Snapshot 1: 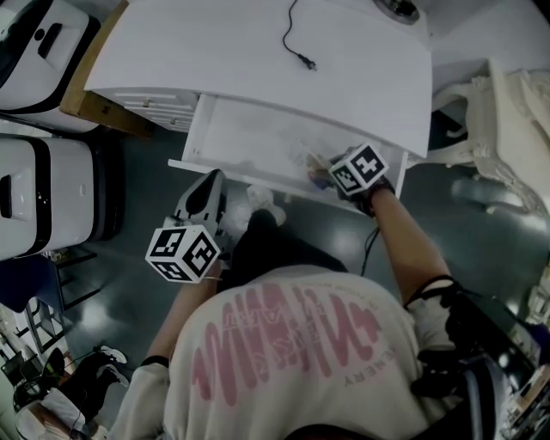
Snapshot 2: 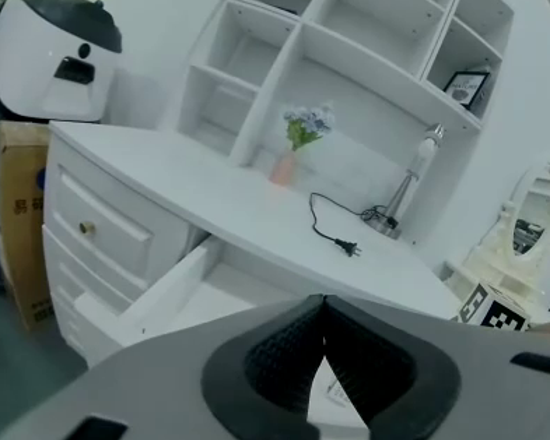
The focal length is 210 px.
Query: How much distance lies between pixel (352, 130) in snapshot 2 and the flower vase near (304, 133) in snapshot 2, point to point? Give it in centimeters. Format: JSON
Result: {"answer_cm": 27.2}
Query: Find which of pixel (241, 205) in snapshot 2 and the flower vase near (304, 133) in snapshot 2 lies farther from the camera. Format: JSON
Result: {"answer": "flower vase near (304, 133) in snapshot 2"}
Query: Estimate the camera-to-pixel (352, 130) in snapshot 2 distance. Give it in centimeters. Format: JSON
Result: {"answer_cm": 75.1}
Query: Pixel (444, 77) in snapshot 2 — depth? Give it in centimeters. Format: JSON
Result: {"answer_cm": 55.3}
